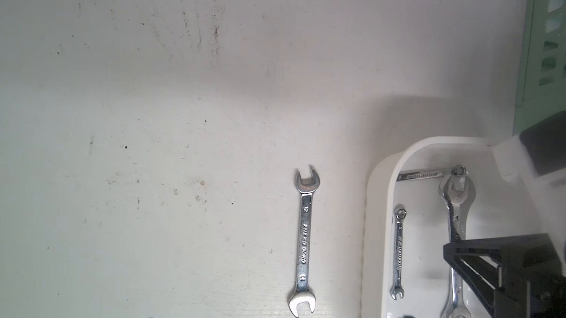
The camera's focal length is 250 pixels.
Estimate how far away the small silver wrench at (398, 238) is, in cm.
27.4
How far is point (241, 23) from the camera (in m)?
0.26
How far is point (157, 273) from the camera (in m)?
0.26
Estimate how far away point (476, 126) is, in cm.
29.8
